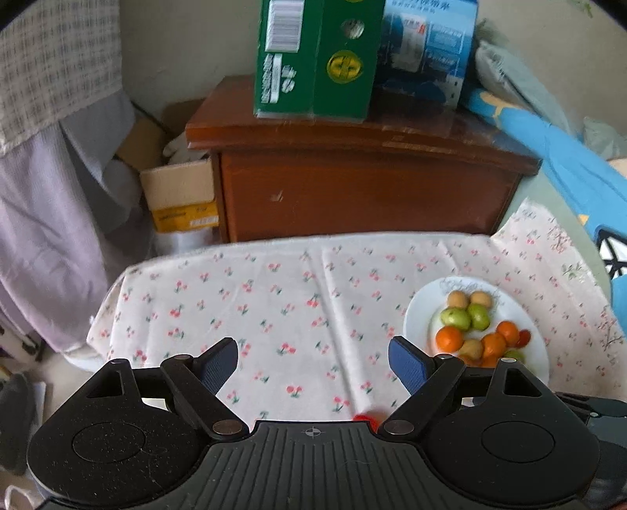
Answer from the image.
**In this picture, how far from the camera is pixel (386,163) (centimetres)?**
32.4 centimetres

**Would pixel (288,53) be farther from the viewpoint than pixel (214,69)? Reply YES or NO.**
NO

**Estimate the camera's range to pixel (482,73). (Unit: centimetres)**
38.7 centimetres

**what is distance of pixel (114,171) to the camera
(Unit: centimetres)**
35.8 centimetres

**Now find how far pixel (108,305) is from pixel (214,69). (Unit: centimetres)**
55.5 centimetres

**Along the viewing direction, how far away is pixel (108,305) (centimetres)?**
32.9 centimetres

**Estimate depth: pixel (263,212). (Unit: centimetres)**
35.2 centimetres

**need distance pixel (288,53) to pixel (482,73)
(Unit: centimetres)**
41.6 centimetres

